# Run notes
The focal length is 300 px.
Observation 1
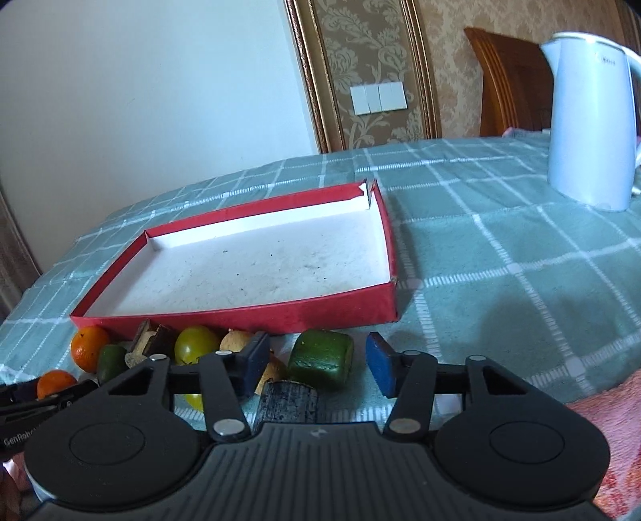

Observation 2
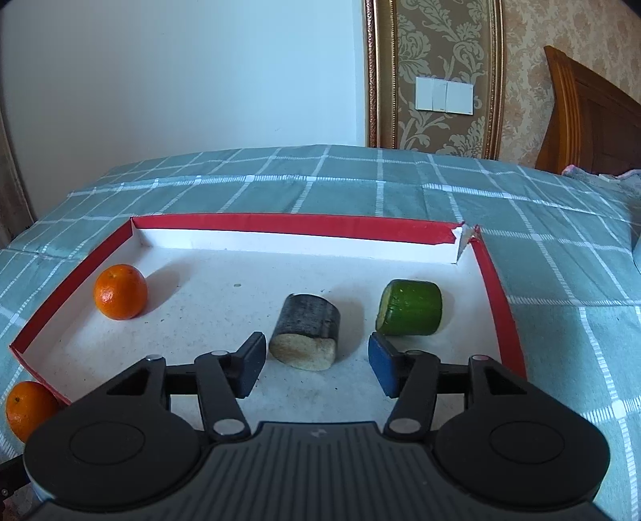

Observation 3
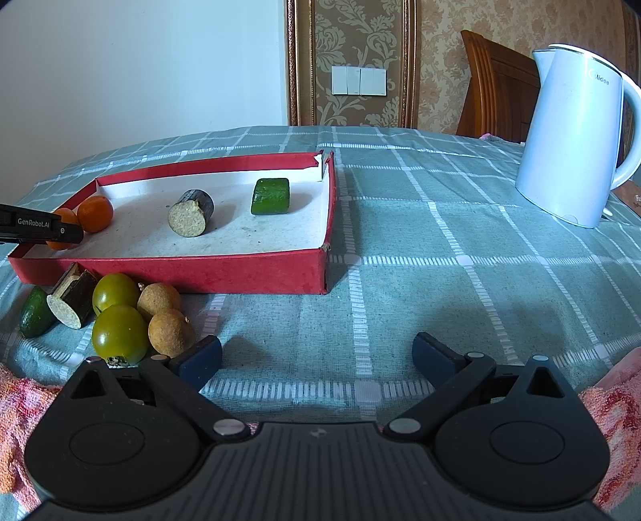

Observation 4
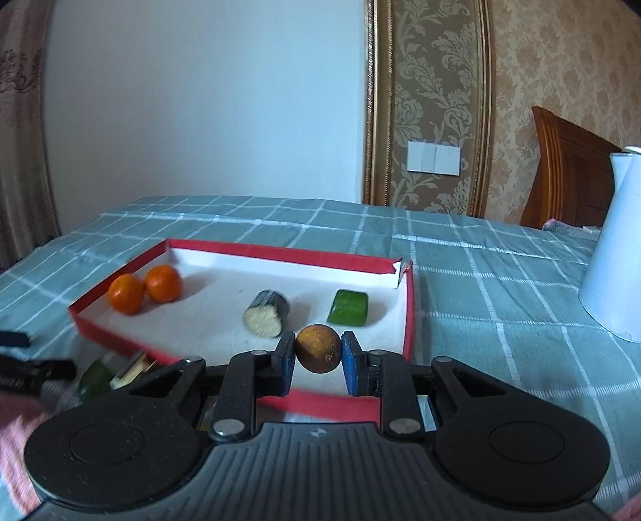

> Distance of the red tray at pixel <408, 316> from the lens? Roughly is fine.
242 mm
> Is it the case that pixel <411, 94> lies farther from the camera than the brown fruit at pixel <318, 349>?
yes
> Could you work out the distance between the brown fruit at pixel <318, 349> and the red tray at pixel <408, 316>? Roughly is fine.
140 mm
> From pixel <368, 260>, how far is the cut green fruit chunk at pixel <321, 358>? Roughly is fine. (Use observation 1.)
126 mm
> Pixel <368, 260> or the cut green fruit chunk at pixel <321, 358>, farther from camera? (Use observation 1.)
pixel <368, 260>
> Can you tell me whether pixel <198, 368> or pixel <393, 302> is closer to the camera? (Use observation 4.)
pixel <198, 368>
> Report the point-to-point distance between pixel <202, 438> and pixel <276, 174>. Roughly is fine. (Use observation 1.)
564 mm
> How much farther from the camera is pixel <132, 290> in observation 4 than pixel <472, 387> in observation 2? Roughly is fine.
194 mm
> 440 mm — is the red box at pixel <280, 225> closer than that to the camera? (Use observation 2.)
yes
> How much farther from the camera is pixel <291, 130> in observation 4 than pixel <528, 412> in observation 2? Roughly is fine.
779 mm
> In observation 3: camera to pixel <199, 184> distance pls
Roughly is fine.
324 mm
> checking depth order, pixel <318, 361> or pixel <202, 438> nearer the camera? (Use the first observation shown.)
pixel <202, 438>
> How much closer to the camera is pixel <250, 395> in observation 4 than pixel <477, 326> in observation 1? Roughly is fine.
107 mm
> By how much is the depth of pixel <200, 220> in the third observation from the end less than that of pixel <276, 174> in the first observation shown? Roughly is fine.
315 mm
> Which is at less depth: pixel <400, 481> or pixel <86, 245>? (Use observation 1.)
pixel <400, 481>
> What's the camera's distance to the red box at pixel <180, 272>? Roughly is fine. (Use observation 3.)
173 mm
